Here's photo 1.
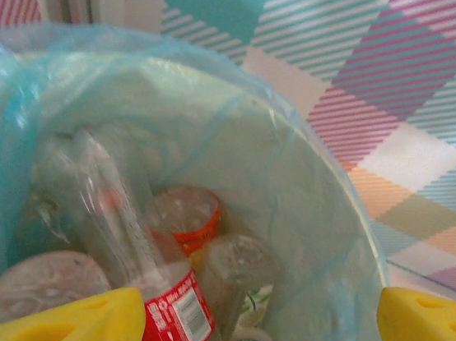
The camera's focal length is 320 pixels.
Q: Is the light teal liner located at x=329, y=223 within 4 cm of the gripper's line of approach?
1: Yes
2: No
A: 2
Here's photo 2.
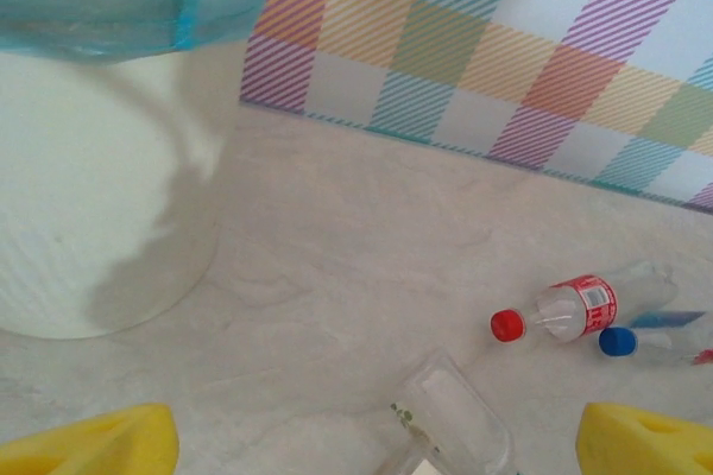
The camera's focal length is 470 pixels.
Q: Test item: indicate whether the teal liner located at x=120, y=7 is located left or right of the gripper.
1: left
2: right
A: 1
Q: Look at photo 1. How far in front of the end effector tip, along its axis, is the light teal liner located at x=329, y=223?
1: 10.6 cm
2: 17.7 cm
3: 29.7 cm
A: 1
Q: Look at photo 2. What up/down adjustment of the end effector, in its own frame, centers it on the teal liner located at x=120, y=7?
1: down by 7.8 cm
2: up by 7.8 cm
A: 2
